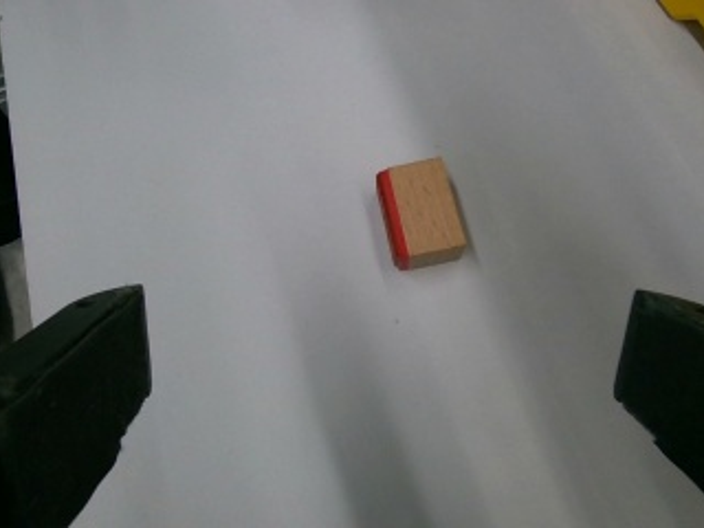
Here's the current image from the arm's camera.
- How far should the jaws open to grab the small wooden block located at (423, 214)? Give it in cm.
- roughly 2.5 centimetres
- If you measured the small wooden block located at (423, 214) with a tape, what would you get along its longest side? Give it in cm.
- I'd put the small wooden block located at (423, 214) at 3.8 centimetres.
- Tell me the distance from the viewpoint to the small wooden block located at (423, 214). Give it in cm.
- Somewhere near 16.8 centimetres.
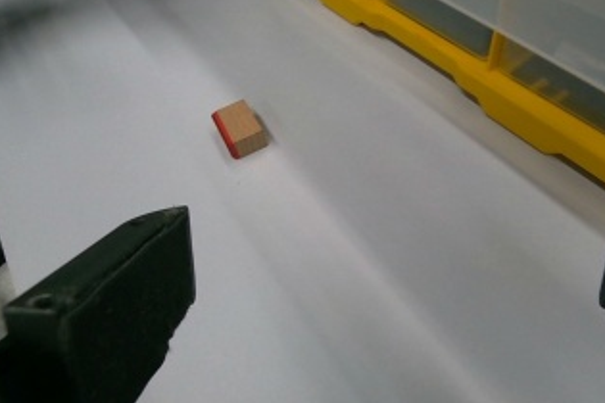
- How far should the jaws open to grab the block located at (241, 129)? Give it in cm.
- roughly 2.7 centimetres
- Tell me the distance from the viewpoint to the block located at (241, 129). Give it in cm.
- Somewhere near 26.7 centimetres.
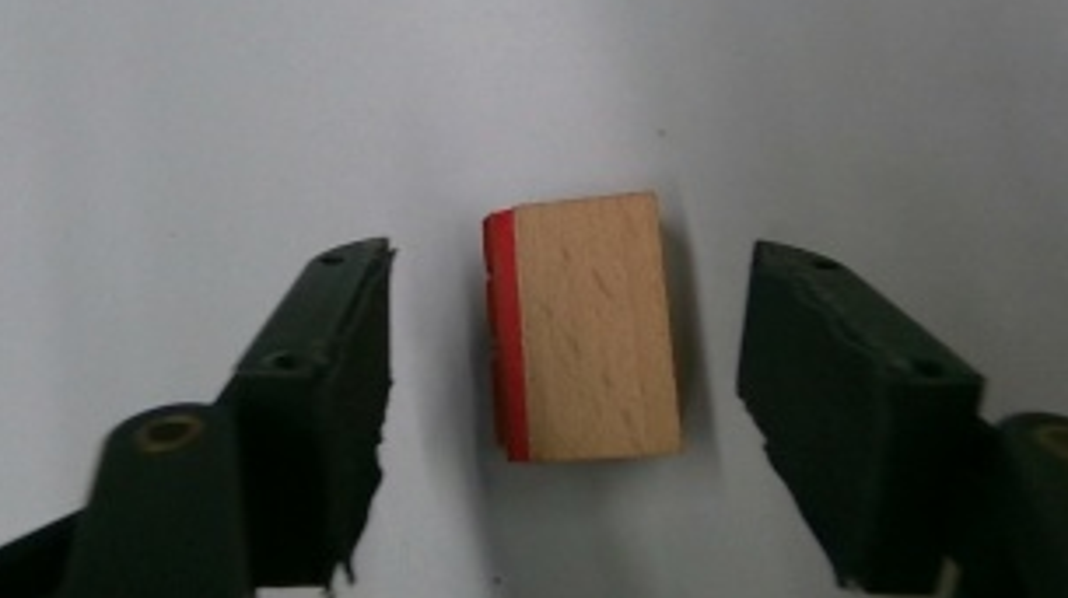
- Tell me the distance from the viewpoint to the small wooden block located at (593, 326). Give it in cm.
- Somewhere near 10.4 centimetres.
